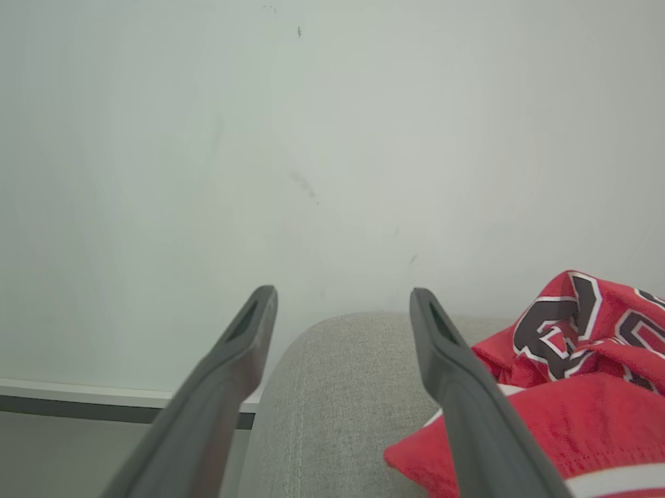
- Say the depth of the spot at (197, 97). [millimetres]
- Around 389 mm.
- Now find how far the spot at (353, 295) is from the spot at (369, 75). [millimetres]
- It's about 281 mm.
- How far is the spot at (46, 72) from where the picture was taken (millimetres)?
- 374 mm.
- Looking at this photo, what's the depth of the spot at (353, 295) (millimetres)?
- Approximately 487 mm.
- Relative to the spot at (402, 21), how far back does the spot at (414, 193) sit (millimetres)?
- Roughly 67 mm.
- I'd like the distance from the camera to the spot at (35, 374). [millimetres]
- Close to 513 mm.
